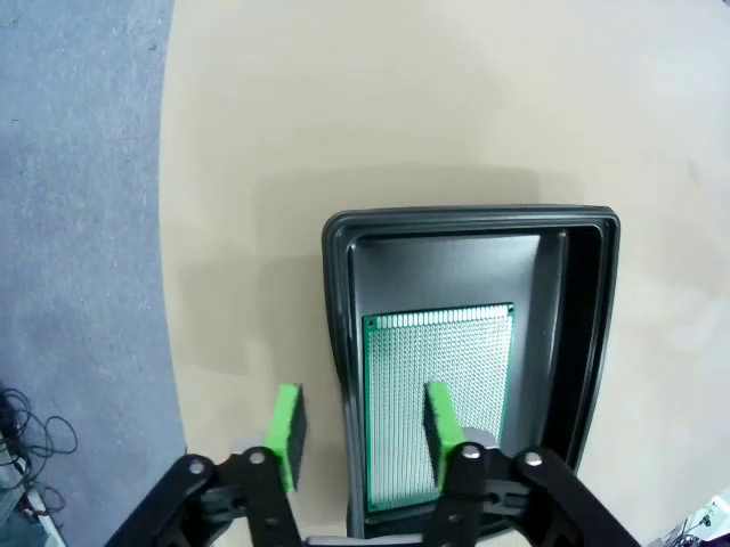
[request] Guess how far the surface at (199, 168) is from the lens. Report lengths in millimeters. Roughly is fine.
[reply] 156 millimeters
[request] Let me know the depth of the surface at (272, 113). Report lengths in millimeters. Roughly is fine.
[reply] 158 millimeters
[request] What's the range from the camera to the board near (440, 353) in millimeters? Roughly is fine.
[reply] 196 millimeters
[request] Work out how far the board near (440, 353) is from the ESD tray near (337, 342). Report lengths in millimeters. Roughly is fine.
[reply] 66 millimeters
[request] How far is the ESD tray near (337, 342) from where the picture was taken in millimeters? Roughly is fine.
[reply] 152 millimeters
